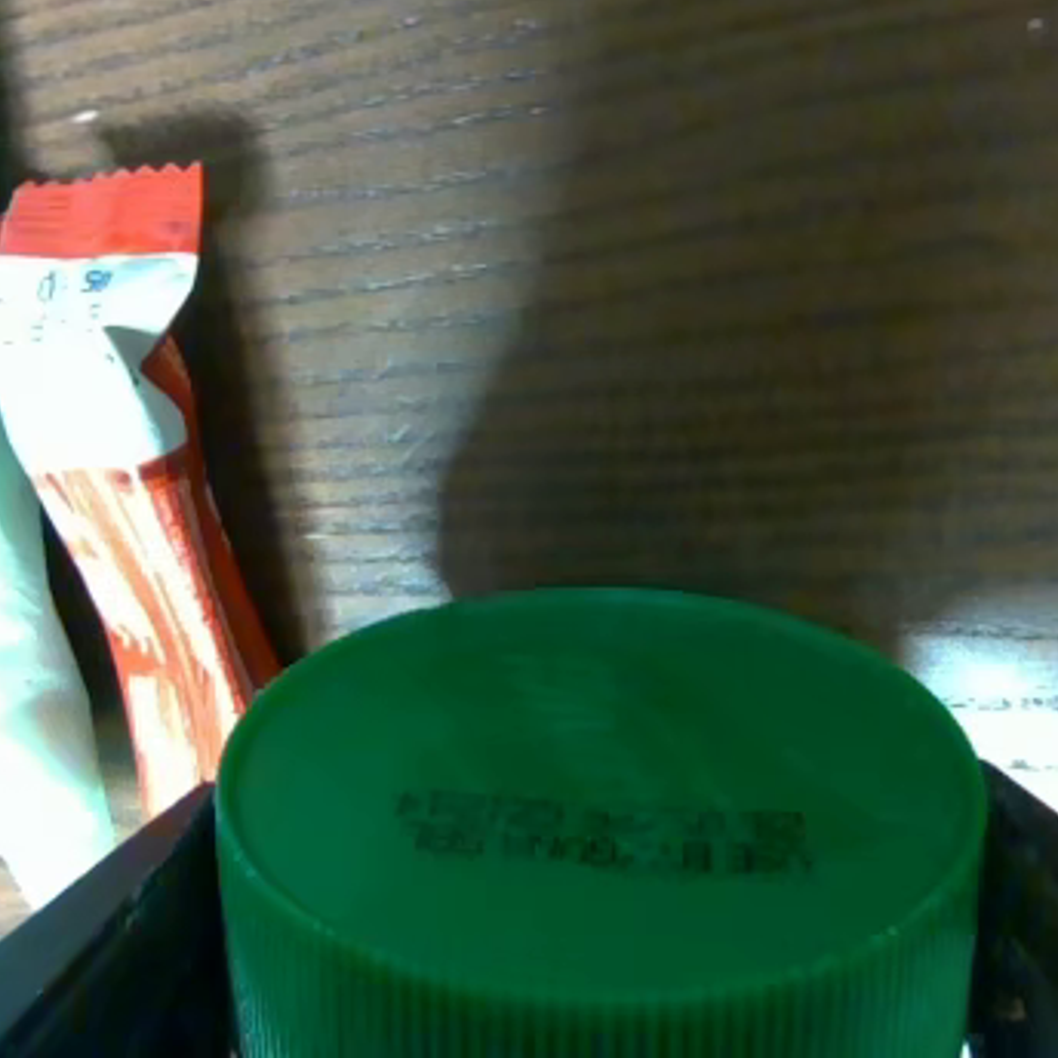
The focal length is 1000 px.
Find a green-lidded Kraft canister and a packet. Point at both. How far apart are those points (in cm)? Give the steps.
Green-lidded Kraft canister: at (601, 807), depth: about 7.8 cm
Packet: at (75, 272), depth: about 10.7 cm
Offset across the image: about 7.4 cm
Depth offset = 10.7 - 7.8 = 2.9 cm
Distance = sqrt(offset across the image^2 + depth offset^2) = sqrt(7.4^2 + 2.9^2) = 7.9 cm
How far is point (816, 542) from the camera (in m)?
0.114
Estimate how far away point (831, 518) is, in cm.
11.3
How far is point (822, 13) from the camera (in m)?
0.099
